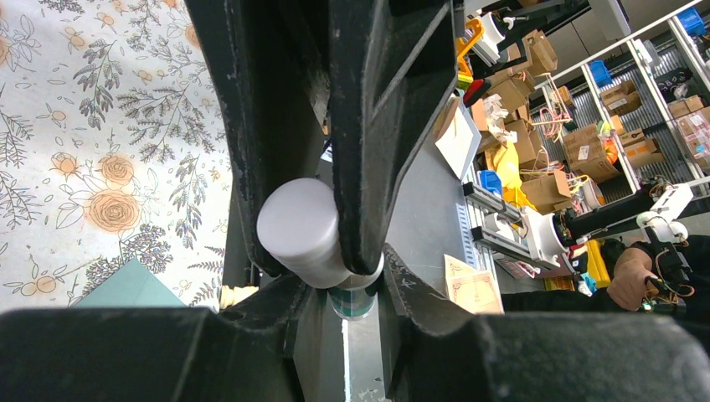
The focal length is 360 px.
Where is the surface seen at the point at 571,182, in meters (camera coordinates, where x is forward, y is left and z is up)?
(3.157, -1.897, 0.193)

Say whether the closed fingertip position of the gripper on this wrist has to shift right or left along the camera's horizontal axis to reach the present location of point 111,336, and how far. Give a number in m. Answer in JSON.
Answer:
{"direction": "left", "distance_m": 0.020}

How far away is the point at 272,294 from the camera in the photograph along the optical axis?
0.294ft

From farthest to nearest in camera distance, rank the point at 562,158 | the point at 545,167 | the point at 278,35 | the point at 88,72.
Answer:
the point at 562,158 > the point at 545,167 > the point at 88,72 > the point at 278,35

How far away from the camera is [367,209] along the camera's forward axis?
77 mm

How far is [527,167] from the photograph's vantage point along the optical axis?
129.82 inches

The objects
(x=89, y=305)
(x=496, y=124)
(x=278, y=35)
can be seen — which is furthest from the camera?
(x=496, y=124)

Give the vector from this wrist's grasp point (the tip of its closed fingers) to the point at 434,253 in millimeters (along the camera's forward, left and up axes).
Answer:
(514, -144, -71)

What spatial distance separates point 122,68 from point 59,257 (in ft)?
0.683

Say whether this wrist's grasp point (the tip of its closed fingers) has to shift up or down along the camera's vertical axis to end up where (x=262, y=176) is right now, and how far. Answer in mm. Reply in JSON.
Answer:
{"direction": "up", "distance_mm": 25}

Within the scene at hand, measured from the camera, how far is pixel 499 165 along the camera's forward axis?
2.980 meters

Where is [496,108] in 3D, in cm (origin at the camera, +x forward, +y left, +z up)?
(293.5, -114.7, 78.8)

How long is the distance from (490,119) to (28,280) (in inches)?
119.06

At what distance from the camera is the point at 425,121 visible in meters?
0.107

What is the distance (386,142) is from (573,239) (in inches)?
40.08

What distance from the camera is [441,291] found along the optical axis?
636 millimetres

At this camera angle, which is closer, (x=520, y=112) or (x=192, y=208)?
(x=192, y=208)

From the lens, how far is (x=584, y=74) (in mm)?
3653

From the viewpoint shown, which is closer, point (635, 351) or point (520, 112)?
point (635, 351)

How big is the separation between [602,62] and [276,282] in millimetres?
4582

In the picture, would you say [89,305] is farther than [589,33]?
No

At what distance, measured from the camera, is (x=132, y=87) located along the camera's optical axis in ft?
1.240

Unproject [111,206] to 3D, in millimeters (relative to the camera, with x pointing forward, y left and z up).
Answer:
(325, 223, -1)

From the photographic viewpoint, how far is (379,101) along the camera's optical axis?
83 mm

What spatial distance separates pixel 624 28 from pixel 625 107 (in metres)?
3.323

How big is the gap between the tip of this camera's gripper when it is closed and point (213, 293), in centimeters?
26.6

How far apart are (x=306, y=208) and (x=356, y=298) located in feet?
0.176
